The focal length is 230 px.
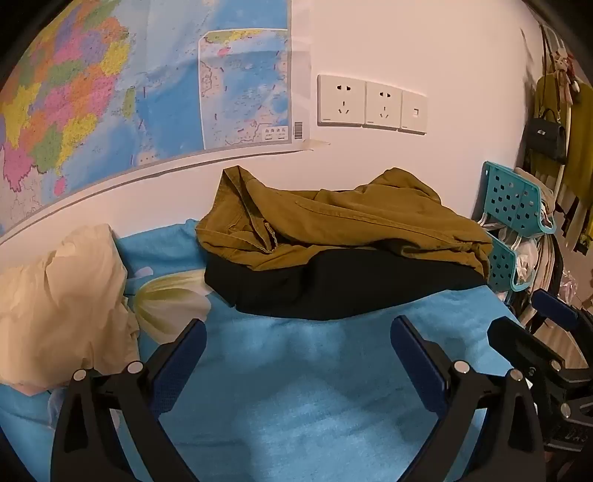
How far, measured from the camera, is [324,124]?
30.1 cm

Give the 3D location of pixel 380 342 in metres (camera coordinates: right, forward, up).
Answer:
(0.081, 0.206, -0.087)

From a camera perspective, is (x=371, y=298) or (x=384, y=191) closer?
(x=371, y=298)

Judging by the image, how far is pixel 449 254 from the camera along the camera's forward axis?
0.812 feet

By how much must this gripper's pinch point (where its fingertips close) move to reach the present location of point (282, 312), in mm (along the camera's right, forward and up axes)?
(-16, 99, -24)

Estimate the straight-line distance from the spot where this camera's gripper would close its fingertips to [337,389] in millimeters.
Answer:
96

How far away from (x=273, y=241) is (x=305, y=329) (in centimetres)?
10.7

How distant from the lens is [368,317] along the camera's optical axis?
23.0 cm

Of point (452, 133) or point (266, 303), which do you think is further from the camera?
point (452, 133)

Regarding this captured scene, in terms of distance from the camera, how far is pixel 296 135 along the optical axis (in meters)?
0.298

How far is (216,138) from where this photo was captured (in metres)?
0.265

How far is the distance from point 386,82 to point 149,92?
359mm

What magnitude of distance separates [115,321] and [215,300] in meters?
0.120

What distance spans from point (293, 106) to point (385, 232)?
212mm

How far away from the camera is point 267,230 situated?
0.263 metres

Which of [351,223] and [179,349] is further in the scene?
[351,223]

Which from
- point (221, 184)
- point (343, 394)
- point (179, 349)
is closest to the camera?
point (179, 349)

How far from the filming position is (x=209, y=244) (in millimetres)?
246

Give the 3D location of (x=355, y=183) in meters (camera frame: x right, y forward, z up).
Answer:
(0.099, 0.376, 0.123)

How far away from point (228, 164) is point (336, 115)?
0.574ft

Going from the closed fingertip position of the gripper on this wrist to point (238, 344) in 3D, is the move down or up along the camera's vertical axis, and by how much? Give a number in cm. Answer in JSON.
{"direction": "down", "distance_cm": 5.2}

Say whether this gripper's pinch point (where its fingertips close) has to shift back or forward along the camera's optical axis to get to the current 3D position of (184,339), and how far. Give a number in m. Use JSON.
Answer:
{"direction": "back", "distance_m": 0.047}

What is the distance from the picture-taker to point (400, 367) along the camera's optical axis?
0.596 feet

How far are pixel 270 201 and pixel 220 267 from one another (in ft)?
0.325

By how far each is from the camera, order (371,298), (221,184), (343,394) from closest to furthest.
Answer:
(343,394) < (371,298) < (221,184)

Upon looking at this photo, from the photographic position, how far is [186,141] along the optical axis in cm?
25.3

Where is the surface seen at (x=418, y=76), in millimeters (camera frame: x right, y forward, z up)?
(224, 283, 329)
